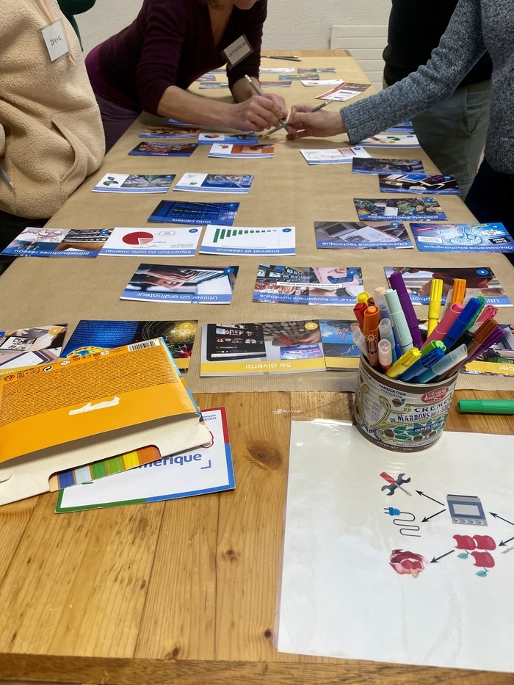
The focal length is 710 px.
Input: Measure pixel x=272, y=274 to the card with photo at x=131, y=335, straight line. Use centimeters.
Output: Approximately 23.6 centimeters.
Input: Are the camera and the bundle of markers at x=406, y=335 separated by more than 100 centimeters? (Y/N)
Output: N.
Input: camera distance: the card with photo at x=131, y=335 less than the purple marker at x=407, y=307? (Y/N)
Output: N.
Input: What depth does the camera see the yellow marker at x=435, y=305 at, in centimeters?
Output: Approximately 74.7 centimeters.
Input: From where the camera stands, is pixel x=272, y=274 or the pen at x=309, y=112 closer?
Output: Pixel x=272, y=274.
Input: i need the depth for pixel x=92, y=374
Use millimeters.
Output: Approximately 782 millimeters.
